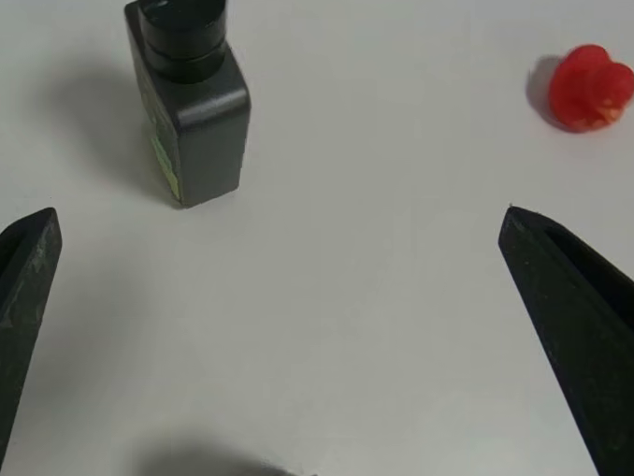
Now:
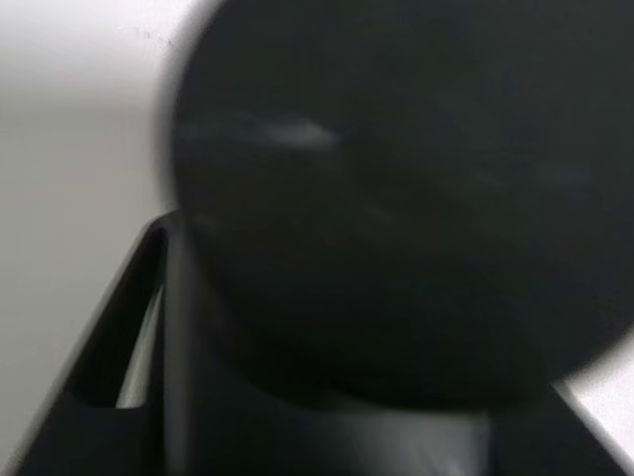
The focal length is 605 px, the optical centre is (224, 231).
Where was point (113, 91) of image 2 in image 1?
[75, 71]
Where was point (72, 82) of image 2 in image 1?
[52, 75]
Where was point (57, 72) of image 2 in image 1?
[42, 73]
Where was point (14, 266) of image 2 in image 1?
[65, 168]
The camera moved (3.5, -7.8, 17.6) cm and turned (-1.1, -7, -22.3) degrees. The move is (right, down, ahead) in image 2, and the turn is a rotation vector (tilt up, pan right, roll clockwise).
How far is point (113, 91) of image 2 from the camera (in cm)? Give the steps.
Same point in image 1: (75, 71)
Lens distortion: small
With the camera's turn undone = (75, 71) rotated by (1.1, 7, 22.3) degrees = (222, 31)
Parallax in x = 222 - 113 = 109 px
Pixels from centre = 222 - 224 = -2 px
Depth = (focal length × move right - pixels from centre × move ahead) / parallax = (605 × 3.5 - (-2) × 17.6) / 109 = (2117.5 - (-35.2)) / 109 = 2152.7 / 109 = 19.7 cm
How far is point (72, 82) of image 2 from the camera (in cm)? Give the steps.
Same point in image 1: (52, 75)
Lens distortion: small
With the camera's turn undone = (52, 75) rotated by (1.1, 7, 22.3) degrees = (199, 27)
Parallax in x = 199 - 72 = 127 px
Pixels from centre = 199 - 224 = -25 px
Depth = (focal length × move right - pixels from centre × move ahead) / parallax = (605 × 3.5 - (-25) × 17.6) / 127 = (2117.5 - (-440)) / 127 = 2557.5 / 127 = 20.1 cm
